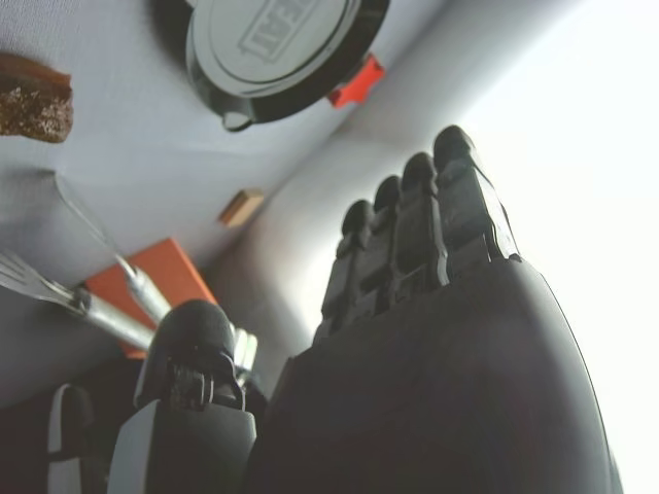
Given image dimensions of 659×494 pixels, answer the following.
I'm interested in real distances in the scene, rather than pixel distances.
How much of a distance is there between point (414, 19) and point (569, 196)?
0.26 metres

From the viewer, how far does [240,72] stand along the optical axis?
0.25 meters

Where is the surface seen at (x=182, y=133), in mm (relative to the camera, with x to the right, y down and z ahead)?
(-137, -104, 272)

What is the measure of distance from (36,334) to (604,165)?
69.2 centimetres

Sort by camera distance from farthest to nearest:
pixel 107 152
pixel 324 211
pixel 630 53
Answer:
pixel 324 211 → pixel 630 53 → pixel 107 152

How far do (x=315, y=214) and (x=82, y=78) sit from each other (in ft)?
1.07

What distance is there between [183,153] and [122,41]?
0.12 meters

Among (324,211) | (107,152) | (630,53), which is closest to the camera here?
(107,152)

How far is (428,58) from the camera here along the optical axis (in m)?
0.39

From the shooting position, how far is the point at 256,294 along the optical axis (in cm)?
58.5

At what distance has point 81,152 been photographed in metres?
0.23

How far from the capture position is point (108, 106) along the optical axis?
21.0 cm

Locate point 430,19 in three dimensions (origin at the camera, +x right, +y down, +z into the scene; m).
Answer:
(0.084, -0.262, 0.361)

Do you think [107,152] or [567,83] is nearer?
[107,152]

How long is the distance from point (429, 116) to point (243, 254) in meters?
0.36

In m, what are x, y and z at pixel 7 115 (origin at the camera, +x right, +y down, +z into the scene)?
(-0.152, -0.065, 0.144)

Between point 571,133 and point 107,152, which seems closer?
point 107,152

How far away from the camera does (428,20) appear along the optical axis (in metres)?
0.36

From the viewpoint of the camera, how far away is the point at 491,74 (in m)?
0.37

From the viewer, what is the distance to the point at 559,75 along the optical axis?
0.35 meters

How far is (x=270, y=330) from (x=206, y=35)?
474 millimetres

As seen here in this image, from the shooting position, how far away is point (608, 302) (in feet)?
1.30
